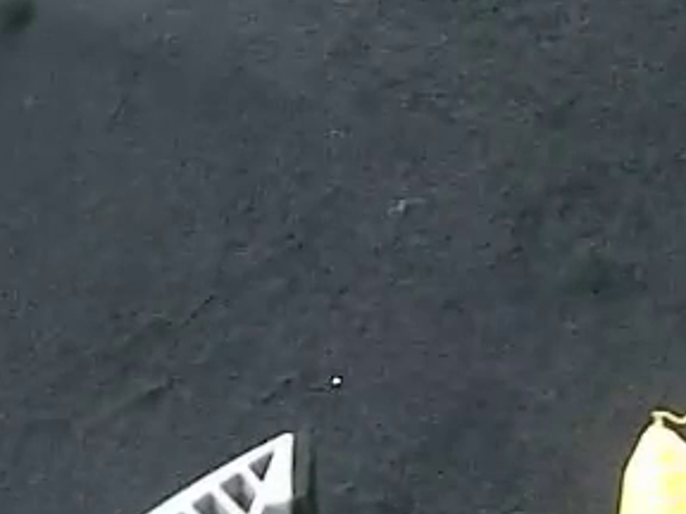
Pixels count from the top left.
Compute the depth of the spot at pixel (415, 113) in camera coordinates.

I'd say 29.2 cm.

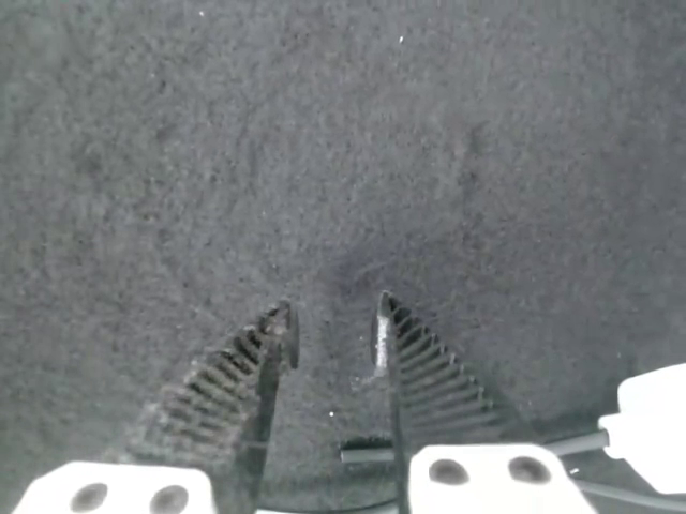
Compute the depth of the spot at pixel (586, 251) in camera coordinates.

I'd say 13.3 cm.

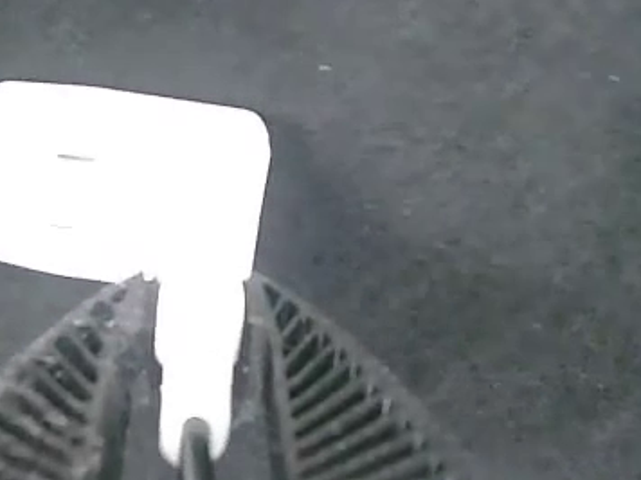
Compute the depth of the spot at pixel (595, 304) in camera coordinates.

I'd say 15.8 cm.

